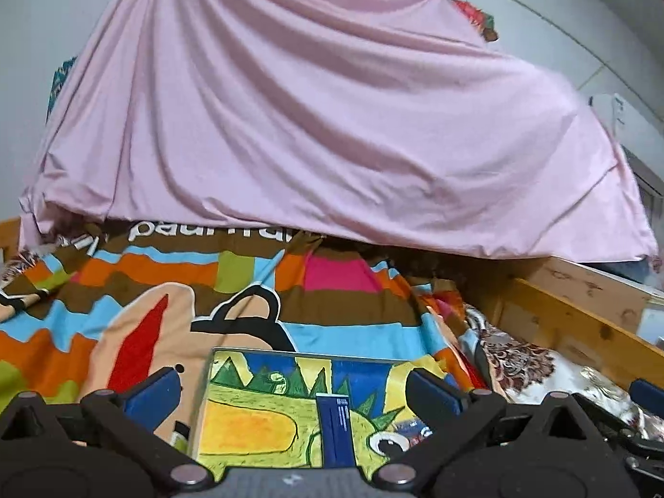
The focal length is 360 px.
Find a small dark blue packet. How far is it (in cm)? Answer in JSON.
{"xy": [338, 431], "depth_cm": 41.1}
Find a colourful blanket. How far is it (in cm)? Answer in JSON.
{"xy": [52, 336], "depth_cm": 39.9}
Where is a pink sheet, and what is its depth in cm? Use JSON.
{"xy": [315, 121], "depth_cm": 67.6}
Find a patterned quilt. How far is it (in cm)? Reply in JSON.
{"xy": [530, 364], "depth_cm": 49.3}
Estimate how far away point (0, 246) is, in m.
0.55
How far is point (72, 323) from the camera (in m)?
0.43
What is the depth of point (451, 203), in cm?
64.2
